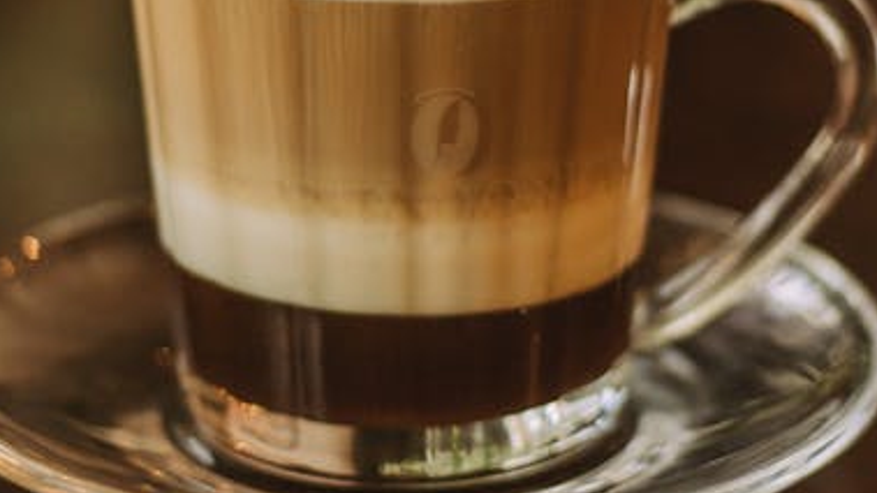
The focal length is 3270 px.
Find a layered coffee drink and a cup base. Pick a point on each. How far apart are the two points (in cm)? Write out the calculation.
Layered coffee drink: pixel (401, 47), depth ≈ 45.3 cm
Cup base: pixel (408, 450), depth ≈ 47.3 cm
Offset across the image ≈ 5.8 cm
Depth offset = 47.3 - 45.3 = 2.0 cm
Straight-line distance = √(offset across the image² + depth offset²) = √(5.8² + 2.0²) = 6.1 cm
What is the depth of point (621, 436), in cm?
48.9
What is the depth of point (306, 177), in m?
0.465
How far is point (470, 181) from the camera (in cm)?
46.4
